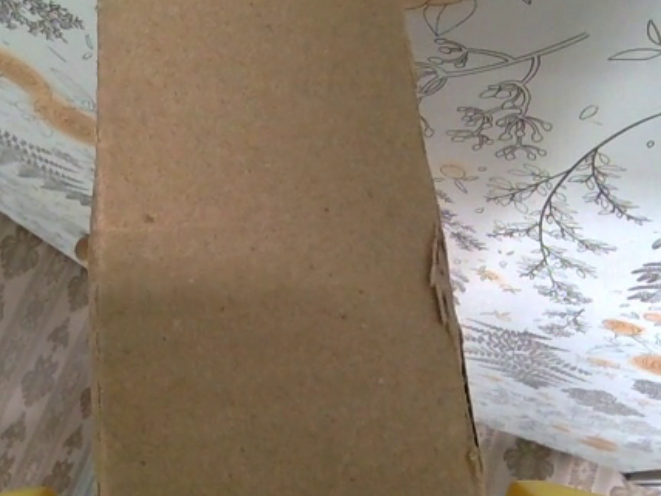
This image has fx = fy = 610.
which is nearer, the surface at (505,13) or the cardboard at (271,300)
The cardboard at (271,300).
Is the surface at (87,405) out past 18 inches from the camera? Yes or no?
Yes.
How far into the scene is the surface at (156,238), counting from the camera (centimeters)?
7.7 centimeters.
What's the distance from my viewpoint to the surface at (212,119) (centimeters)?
8.3 centimeters.
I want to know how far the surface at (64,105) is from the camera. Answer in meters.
0.282 meters.
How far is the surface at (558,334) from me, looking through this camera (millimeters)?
349 millimeters.
